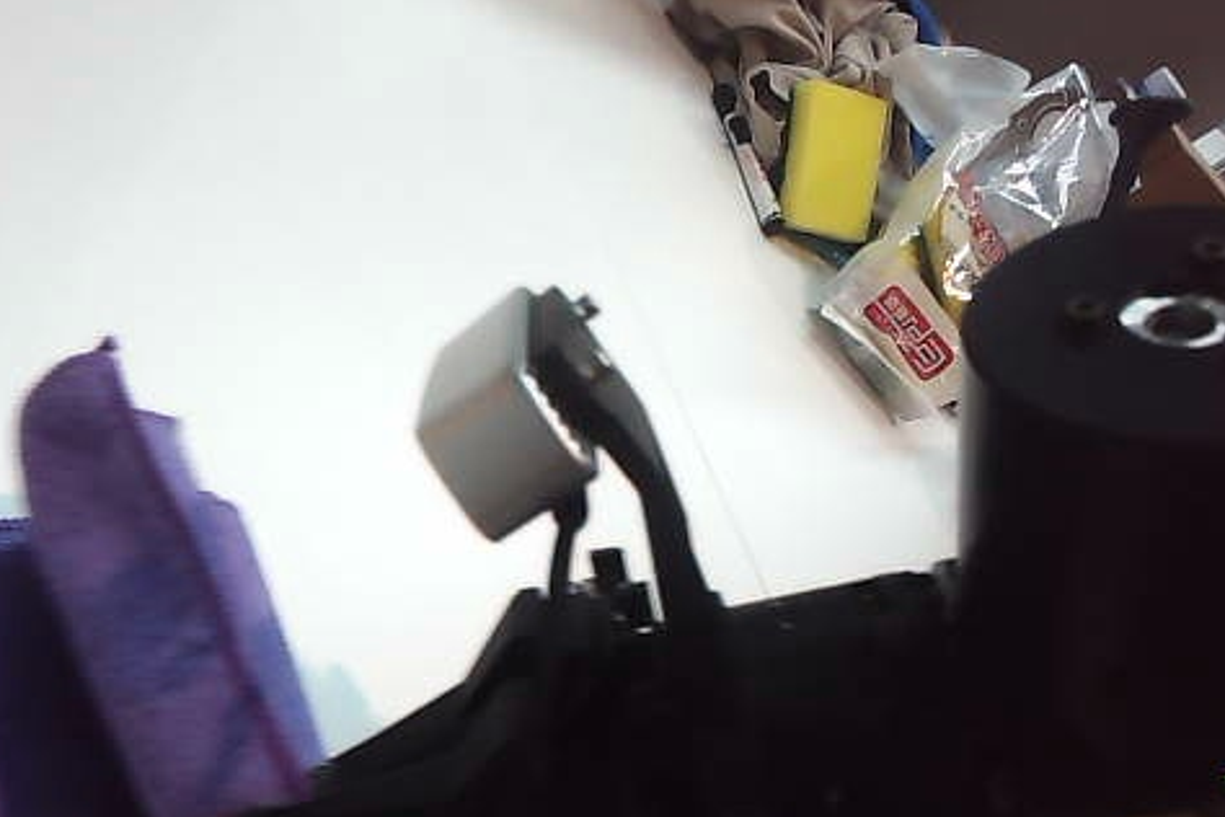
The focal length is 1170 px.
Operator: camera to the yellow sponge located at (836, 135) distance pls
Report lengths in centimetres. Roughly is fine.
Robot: Approx. 86 centimetres.
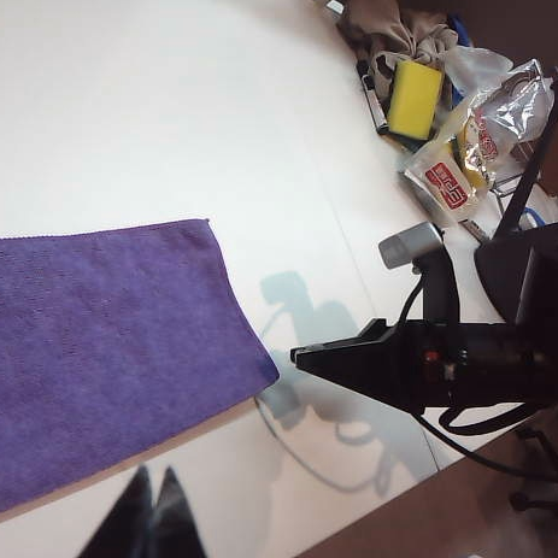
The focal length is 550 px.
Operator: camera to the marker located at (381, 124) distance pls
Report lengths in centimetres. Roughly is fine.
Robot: Approx. 83 centimetres.
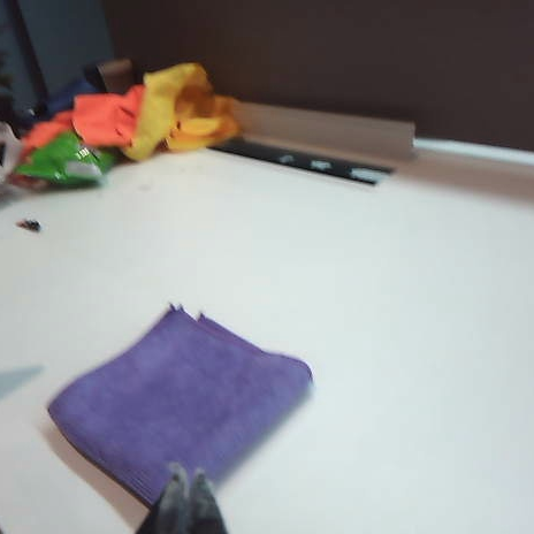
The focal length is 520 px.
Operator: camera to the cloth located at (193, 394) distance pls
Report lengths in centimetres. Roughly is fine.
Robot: Approx. 41 centimetres.
